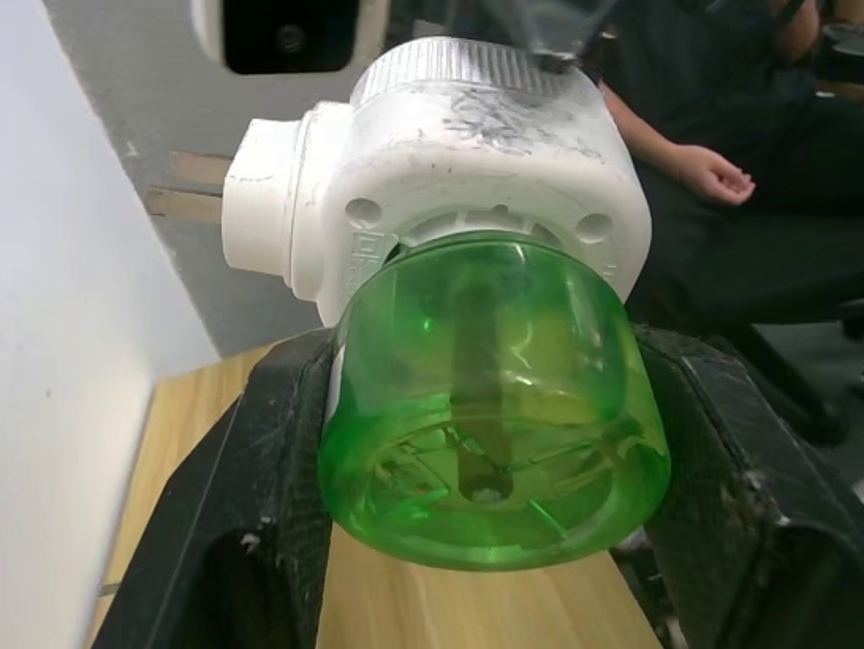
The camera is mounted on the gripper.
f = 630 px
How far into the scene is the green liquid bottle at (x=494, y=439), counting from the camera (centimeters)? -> ~7.0cm
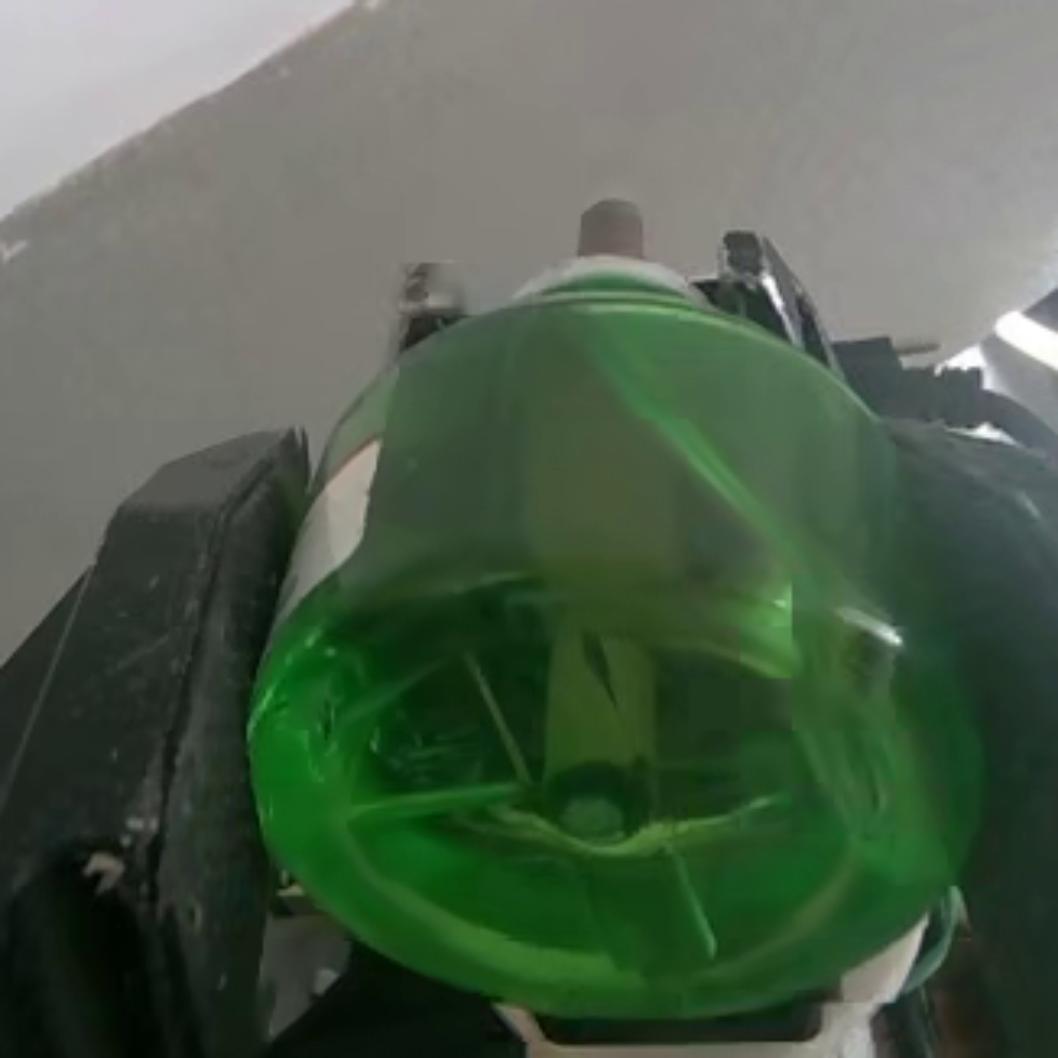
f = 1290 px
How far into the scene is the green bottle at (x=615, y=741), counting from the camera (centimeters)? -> ~6.9cm
